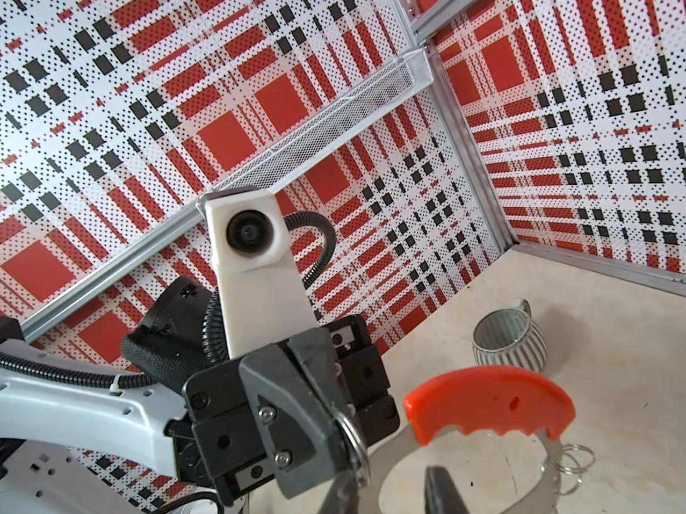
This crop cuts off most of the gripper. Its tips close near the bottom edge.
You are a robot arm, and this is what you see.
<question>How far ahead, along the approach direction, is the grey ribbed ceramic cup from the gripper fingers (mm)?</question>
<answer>Roughly 339 millimeters.</answer>
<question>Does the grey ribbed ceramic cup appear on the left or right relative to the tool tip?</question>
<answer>Right.</answer>
